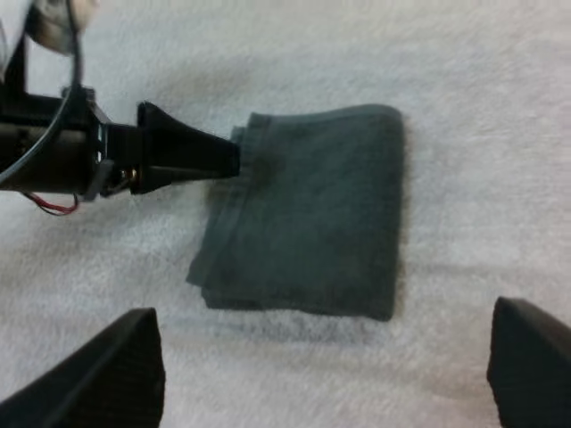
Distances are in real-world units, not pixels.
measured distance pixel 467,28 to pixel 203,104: 22.1 cm
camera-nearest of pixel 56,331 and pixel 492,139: pixel 492,139
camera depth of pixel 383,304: 35.4 cm
